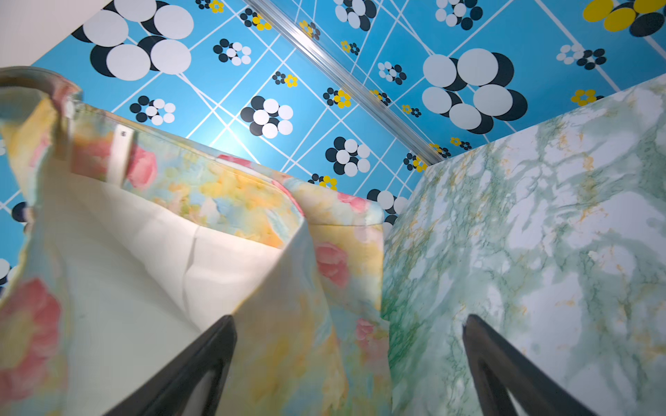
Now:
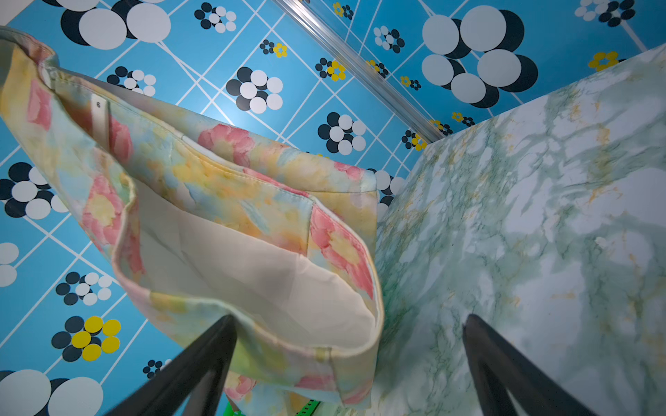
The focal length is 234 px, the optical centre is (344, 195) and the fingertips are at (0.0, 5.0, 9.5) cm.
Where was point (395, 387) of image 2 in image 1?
[414, 398]
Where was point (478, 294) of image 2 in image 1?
[488, 306]
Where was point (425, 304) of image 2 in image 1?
[437, 317]
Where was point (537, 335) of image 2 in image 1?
[544, 339]
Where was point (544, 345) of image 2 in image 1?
[551, 347]
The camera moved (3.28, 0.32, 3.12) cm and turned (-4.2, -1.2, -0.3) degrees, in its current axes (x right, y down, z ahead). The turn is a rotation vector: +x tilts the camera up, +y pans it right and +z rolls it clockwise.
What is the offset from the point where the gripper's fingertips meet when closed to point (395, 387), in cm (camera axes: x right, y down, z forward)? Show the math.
In image 1: (414, 398)
Lens distortion: small
With the camera's turn undone = (414, 398) rotated by (4.2, 1.2, 0.3) degrees = (414, 371)
Disparity in x = 414 - 395 = 19 px
Pixels from centre = 414 - 344 = 70 px
Depth = (focal length * move right - pixels from centre * move ahead) / disparity = (234 * 3.28 - 70 * 3.12) / 19 = (767.52 - 218.4) / 19 = 549.12 / 19 = 28.9 cm
Right of the camera: about 6.4 cm
Down from the camera: about 22.4 cm
Offset = (right, down, depth) - fingertips = (6.4, 22.4, 28.9) - (0.0, 5.0, 9.5) = (6.4, 17.4, 19.4) cm
Would closing now pinch that exact spot? no
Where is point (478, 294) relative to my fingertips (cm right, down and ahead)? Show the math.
In image 1: (488, 306)
Lens distortion: small
With the camera's turn undone = (488, 306) rotated by (4.2, 1.2, 0.3) degrees = (490, 288)
Disparity in x = 490 - 478 = 12 px
Pixels from centre = 490 - 344 = 146 px
Depth = (focal length * move right - pixels from centre * move ahead) / disparity = (234 * 3.28 - 146 * 3.12) / 12 = (767.52 - 455.52) / 12 = 312 / 12 = 26.0 cm
Right of the camera: about 15.0 cm
Down from the camera: about 10.4 cm
Offset = (right, down, depth) - fingertips = (15.0, 10.4, 26.0) - (0.0, 5.0, 9.5) = (15.0, 5.4, 16.5) cm
Would closing now pinch that exact spot? no
